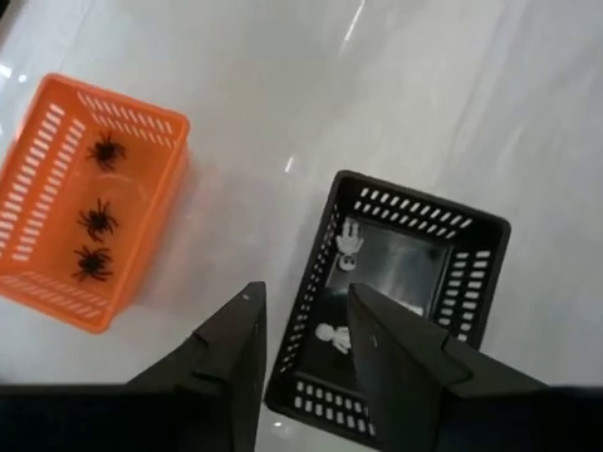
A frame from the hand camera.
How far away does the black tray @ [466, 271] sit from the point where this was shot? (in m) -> 0.28
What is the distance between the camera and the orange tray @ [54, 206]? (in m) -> 0.30
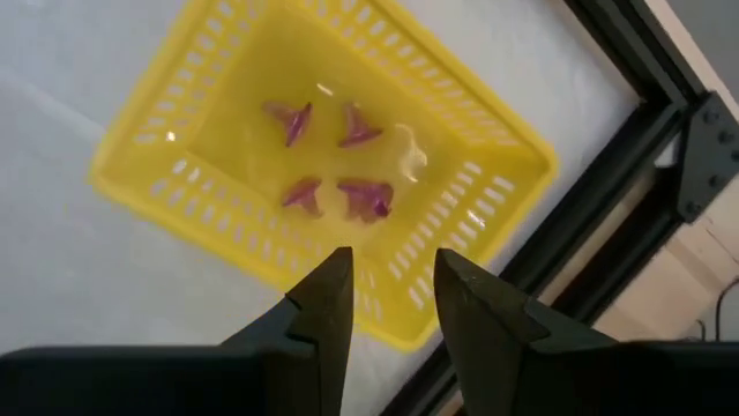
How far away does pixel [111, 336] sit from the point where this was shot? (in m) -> 0.20
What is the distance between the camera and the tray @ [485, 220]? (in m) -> 0.18
